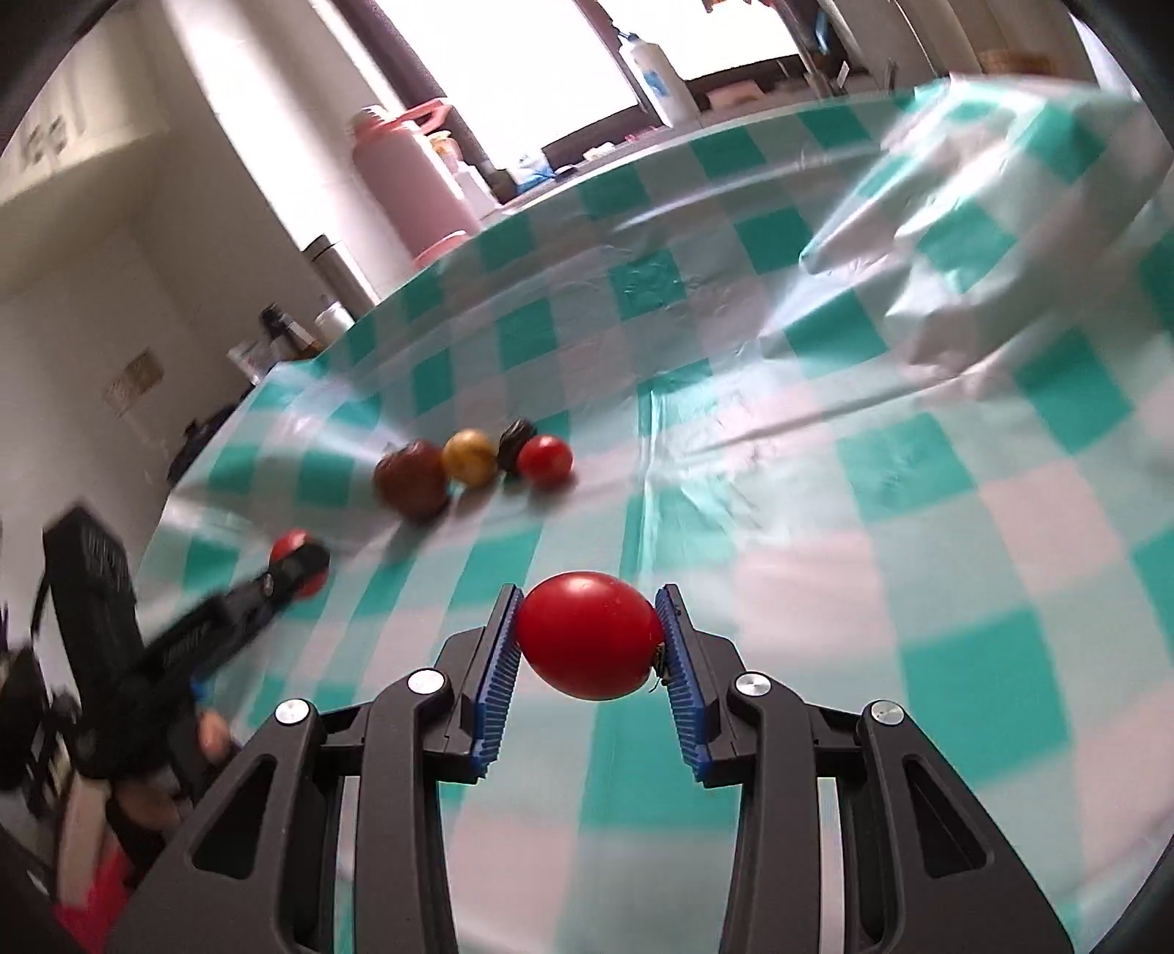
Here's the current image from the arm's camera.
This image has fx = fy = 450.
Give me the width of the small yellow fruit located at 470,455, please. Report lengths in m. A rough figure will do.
Around 0.05 m across.

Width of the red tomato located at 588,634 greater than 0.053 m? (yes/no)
No

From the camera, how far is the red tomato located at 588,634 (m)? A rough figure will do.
Estimated at 0.10 m.

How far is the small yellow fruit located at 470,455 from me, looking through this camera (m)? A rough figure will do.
Estimated at 0.33 m.

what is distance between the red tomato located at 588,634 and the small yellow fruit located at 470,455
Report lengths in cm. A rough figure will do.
The distance is about 26 cm.

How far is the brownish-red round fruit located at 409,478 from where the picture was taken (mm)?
329 mm, roughly.

